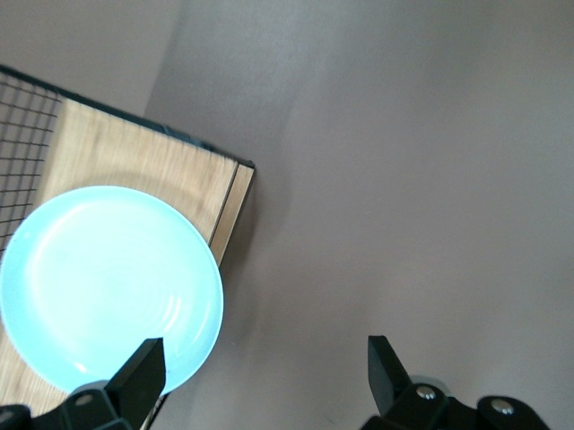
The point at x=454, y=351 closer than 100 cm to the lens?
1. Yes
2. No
1
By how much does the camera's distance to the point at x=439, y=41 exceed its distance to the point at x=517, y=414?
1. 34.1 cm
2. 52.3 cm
1
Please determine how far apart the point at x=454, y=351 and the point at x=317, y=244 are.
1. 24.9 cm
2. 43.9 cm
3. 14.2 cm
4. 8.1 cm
1
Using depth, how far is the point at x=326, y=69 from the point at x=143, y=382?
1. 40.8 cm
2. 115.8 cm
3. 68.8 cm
1
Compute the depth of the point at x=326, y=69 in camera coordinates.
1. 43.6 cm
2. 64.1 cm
1
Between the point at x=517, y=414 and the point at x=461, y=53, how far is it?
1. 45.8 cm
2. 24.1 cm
1
